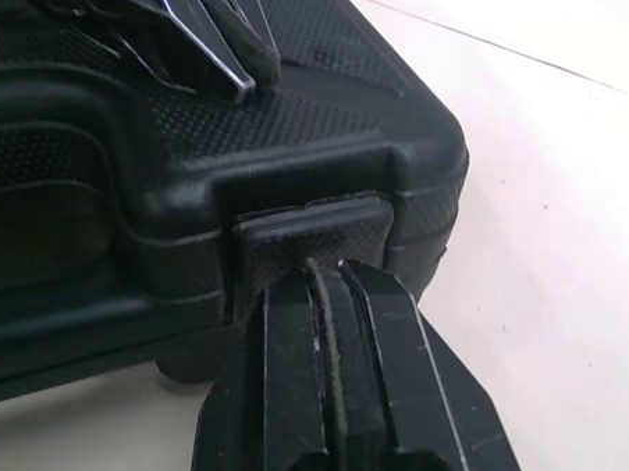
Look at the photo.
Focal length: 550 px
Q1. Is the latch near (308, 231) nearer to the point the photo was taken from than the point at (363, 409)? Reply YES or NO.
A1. NO.

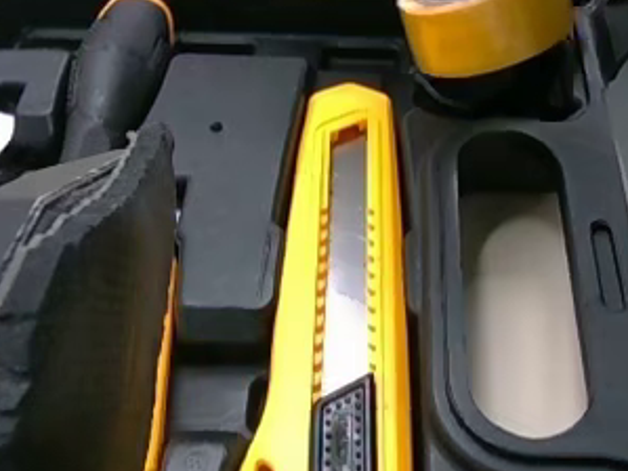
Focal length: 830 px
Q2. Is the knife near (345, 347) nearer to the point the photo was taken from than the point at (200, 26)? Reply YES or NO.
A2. YES.

